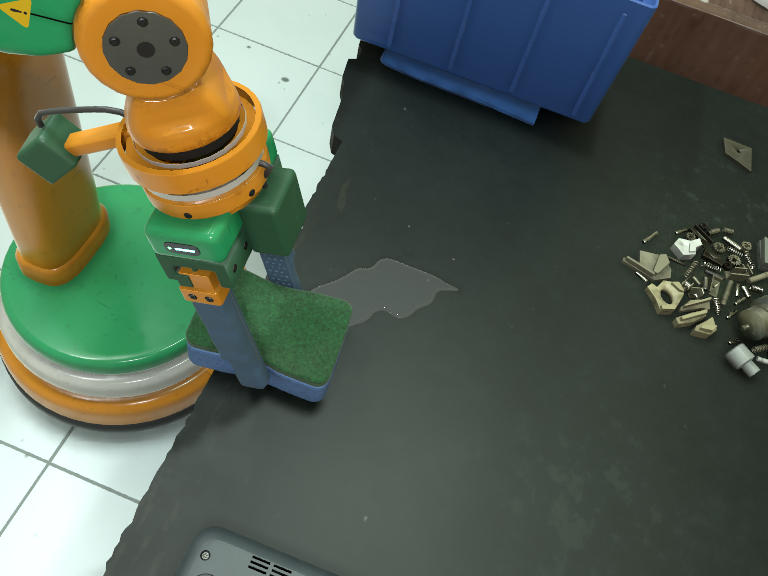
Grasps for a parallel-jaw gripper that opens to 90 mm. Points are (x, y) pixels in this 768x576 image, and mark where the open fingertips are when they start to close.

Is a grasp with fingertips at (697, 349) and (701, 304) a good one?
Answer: Yes

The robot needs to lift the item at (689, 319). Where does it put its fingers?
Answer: [[684, 309], [708, 345]]

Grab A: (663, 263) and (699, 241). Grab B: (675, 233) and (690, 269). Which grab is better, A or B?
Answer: B

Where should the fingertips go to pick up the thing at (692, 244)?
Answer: [[660, 237], [706, 264]]

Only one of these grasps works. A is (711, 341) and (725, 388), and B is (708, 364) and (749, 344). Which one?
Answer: B

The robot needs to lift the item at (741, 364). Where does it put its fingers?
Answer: [[703, 371], [767, 356]]

